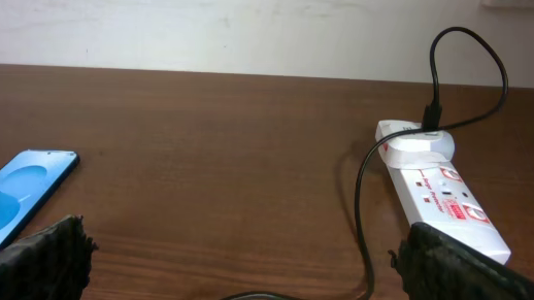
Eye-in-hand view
Advance the TCP 20cm along its approach direction: would it remain short of the white adapter near (439,202)? Answer yes or no.
Answer:
No.
Need the left-right offset of the white adapter near (439,202) wrt the fingertips. Tell me briefly.
Answer:
Estimate: 17.5cm right.
